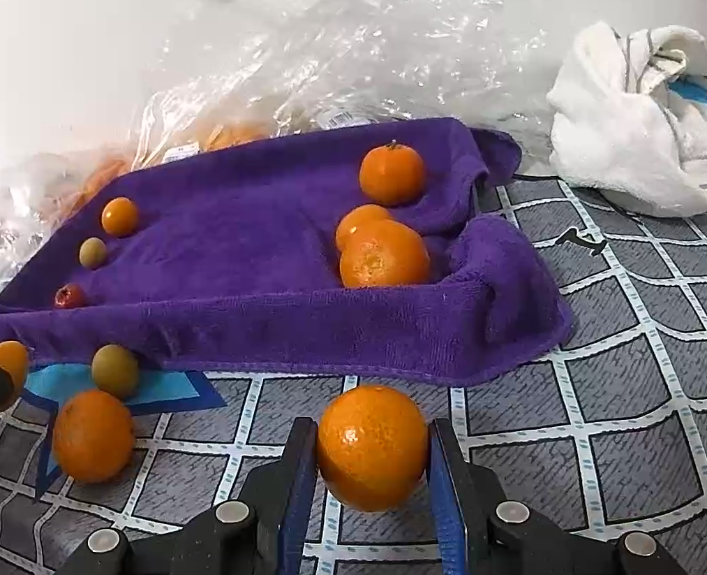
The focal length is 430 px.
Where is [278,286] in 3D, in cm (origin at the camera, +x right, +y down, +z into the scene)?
(-4.0, -0.1, 22.8)

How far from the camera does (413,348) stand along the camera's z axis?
16.1 centimetres

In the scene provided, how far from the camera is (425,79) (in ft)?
1.23

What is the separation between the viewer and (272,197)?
32.3cm

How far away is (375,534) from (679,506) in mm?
101

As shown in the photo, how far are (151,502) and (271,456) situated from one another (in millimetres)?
55

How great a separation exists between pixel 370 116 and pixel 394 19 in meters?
0.11

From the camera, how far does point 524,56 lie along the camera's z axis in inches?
13.52

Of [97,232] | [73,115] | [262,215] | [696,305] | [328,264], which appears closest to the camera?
[696,305]

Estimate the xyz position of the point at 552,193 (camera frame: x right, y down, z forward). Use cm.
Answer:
(12.6, -6.2, 25.0)

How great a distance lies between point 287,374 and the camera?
0.605 feet

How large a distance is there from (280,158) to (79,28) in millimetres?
397

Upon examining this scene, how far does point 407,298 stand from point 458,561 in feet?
0.33

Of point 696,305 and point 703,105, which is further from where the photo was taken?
point 703,105

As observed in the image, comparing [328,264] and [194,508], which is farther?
[328,264]

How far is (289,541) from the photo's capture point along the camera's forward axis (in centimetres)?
7.0

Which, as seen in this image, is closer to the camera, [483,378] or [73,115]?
[483,378]

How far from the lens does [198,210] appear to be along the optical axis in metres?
0.34

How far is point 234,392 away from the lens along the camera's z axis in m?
0.18

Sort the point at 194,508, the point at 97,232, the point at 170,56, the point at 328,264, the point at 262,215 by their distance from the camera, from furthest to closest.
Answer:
the point at 170,56
the point at 97,232
the point at 262,215
the point at 328,264
the point at 194,508

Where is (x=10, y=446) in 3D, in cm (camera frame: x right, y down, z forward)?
(-19.8, 8.4, 17.5)

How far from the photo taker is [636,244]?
0.663 ft

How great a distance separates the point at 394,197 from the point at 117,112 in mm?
445
